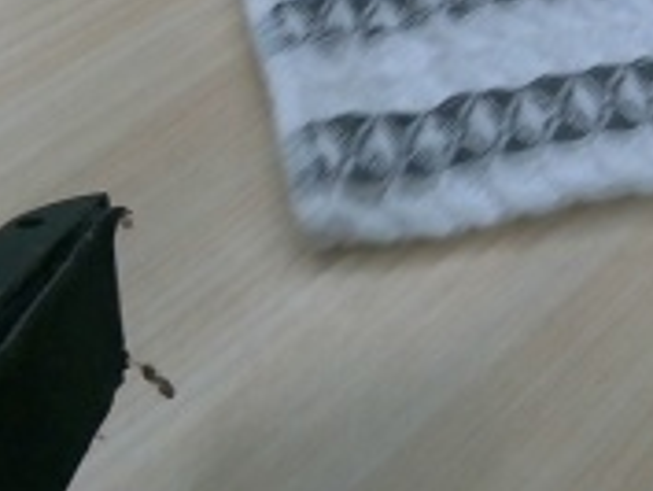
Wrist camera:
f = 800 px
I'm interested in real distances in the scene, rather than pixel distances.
The distance separating the spot at pixel <256, 304> and the spot at pixel <407, 230> is roughly 1.2 in.
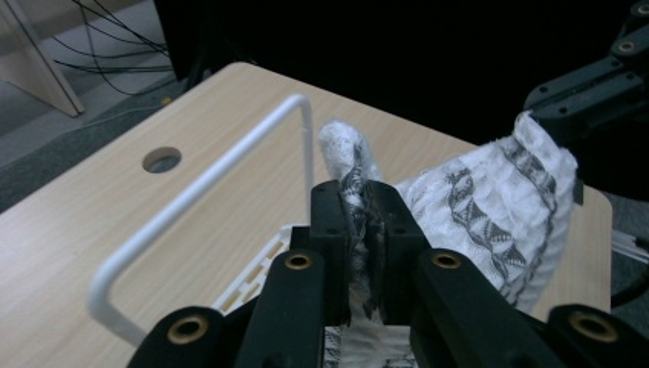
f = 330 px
The distance separating the spot at pixel <219, 60> and the spot at pixel <80, 89> is roughly 29.4 in.
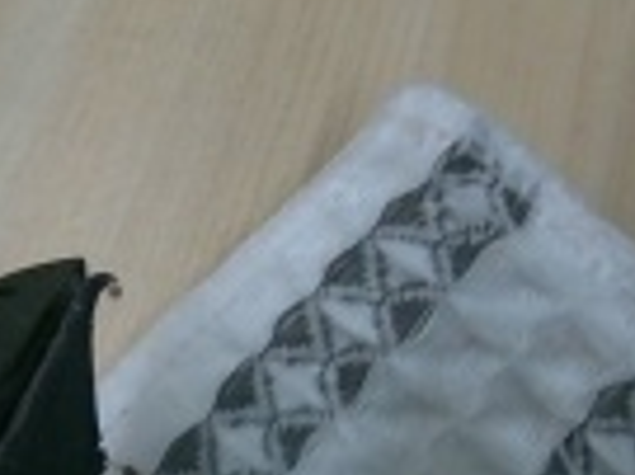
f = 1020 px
The distance separating the spot at pixel <533, 204> and the spot at pixel <613, 181> is roughly 0.6 in.
